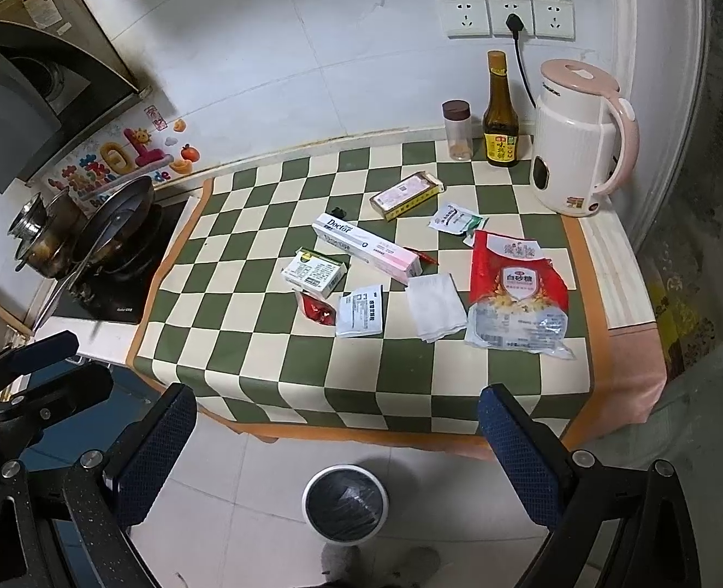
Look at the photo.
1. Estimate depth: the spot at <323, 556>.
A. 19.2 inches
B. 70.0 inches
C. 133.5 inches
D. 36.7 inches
D
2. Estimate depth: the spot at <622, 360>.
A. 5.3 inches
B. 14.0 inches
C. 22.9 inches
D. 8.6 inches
B
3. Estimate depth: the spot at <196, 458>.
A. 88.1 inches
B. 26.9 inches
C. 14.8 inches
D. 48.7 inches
D
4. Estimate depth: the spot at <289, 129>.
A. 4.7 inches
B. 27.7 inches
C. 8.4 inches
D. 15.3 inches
B
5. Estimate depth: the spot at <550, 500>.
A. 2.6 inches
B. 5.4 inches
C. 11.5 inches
A
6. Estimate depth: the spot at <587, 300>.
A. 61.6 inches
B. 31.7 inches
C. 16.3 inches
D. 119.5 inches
C
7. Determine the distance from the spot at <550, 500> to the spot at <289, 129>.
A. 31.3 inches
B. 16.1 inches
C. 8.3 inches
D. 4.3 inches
A
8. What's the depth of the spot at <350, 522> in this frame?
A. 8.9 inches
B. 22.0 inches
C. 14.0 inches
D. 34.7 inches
D
